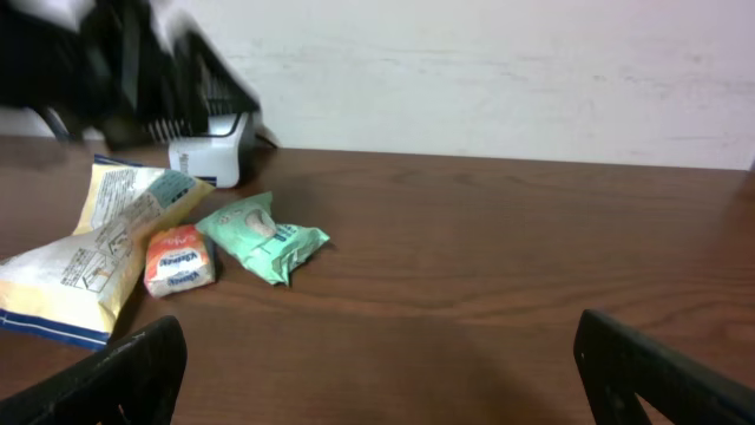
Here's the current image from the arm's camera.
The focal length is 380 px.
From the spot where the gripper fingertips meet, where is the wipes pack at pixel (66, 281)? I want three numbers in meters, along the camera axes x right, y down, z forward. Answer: [-0.228, 0.018, 0.186]
